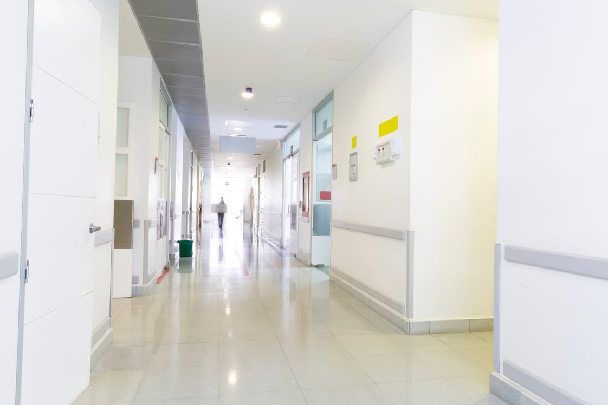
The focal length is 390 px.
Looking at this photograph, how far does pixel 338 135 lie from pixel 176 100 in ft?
10.6

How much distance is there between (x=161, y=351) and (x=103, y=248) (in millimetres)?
1008

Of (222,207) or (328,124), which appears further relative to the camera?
(222,207)

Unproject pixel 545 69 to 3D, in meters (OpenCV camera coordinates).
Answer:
(1.40, -0.77, 2.23)

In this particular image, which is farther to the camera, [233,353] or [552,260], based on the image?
[233,353]

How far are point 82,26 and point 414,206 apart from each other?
3167 mm

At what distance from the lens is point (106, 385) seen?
2.68 m

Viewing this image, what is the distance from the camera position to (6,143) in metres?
1.73

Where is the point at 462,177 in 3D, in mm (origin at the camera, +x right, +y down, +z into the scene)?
(1650, -263, 4022)

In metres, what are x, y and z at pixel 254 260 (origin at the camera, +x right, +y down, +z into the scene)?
(-1.12, 1.31, 8.79)

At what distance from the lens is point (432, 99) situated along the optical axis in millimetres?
3986

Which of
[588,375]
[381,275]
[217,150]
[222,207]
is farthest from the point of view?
[222,207]

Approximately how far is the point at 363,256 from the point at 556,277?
10.3 ft

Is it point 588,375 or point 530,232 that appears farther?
point 530,232

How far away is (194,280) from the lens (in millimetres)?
6349

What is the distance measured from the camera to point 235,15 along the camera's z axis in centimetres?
415

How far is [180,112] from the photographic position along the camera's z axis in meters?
8.15

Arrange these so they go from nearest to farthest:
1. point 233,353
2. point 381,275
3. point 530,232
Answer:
point 530,232 < point 233,353 < point 381,275

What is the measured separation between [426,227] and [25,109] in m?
3.43

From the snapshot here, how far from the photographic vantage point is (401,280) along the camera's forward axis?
4.13m

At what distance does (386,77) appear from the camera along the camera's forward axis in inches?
180

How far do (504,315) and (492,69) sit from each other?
274 cm

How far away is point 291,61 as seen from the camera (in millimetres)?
5374
